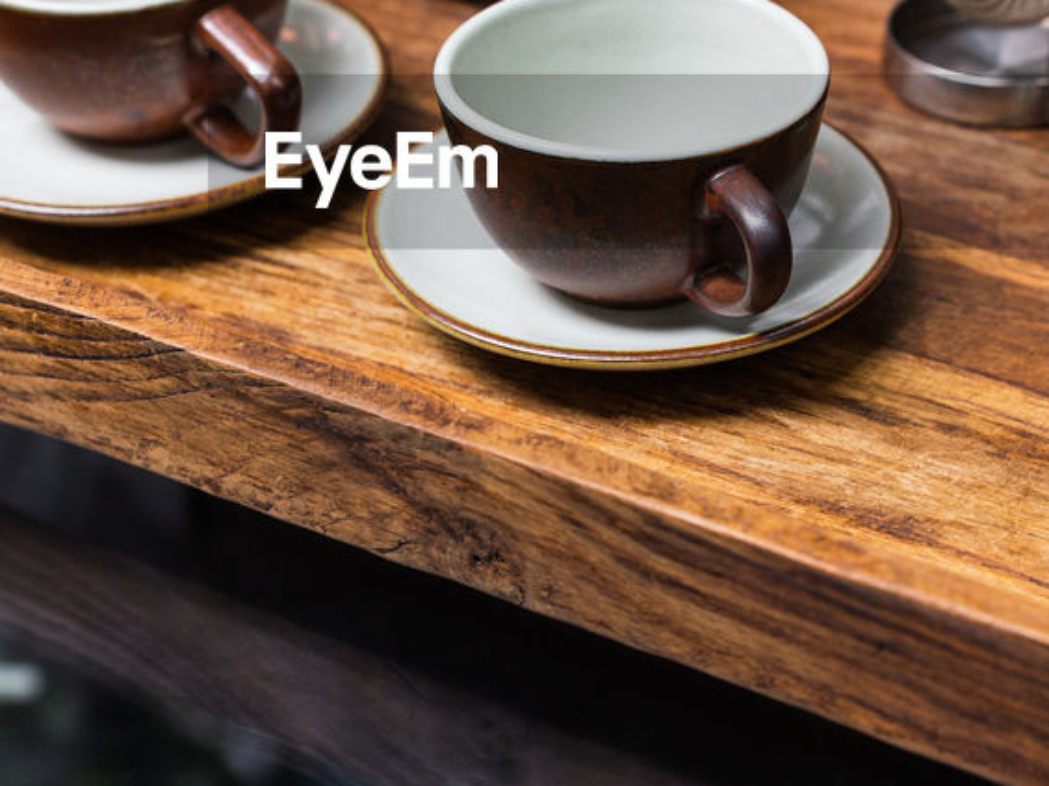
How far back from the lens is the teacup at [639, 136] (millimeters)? approximately 879 millimeters
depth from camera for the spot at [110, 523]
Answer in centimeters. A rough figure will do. approximately 91 centimeters
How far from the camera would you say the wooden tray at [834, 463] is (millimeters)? approximately 811 millimeters
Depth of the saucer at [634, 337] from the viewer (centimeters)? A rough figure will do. approximately 82 centimeters
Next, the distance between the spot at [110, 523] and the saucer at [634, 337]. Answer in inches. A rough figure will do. approximately 7 inches
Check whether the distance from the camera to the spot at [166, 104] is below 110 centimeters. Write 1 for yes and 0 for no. 1
